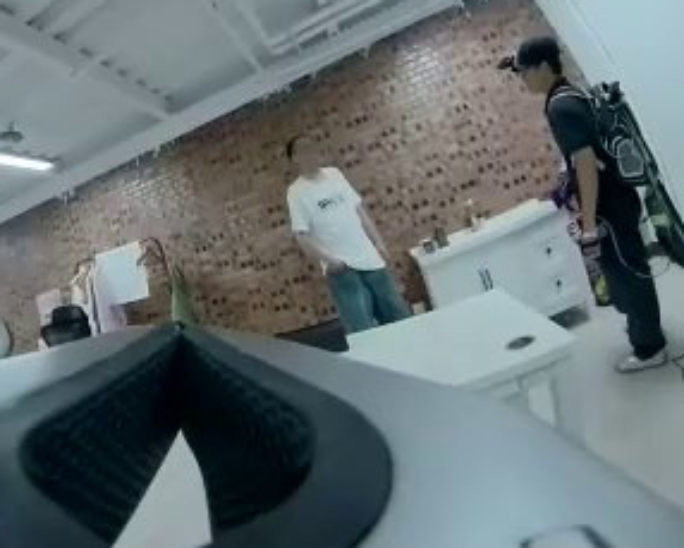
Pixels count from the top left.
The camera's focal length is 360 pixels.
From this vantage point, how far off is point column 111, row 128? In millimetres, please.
About 2953 mm

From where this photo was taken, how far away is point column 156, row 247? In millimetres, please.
About 2762 mm

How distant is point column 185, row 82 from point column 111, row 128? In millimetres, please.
About 1012 mm

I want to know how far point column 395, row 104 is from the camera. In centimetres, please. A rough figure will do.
About 277 cm

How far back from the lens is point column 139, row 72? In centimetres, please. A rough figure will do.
About 232 cm

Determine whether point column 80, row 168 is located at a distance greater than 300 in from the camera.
No

